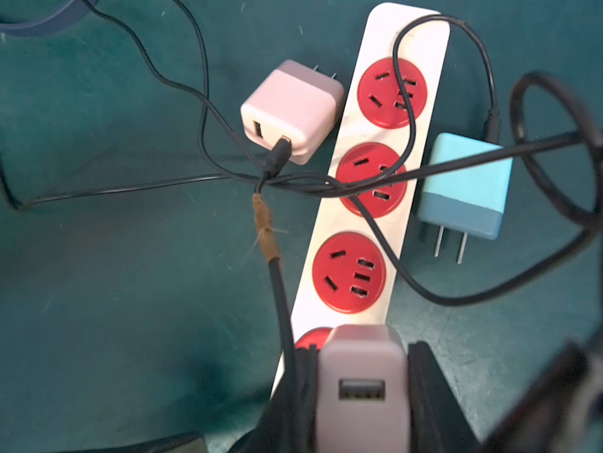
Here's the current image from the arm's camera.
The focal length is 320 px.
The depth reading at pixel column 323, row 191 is 17.6 cm.
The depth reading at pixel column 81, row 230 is 24.8 cm.
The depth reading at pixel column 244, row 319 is 21.6 cm.
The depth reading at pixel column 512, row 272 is 17.3 cm.
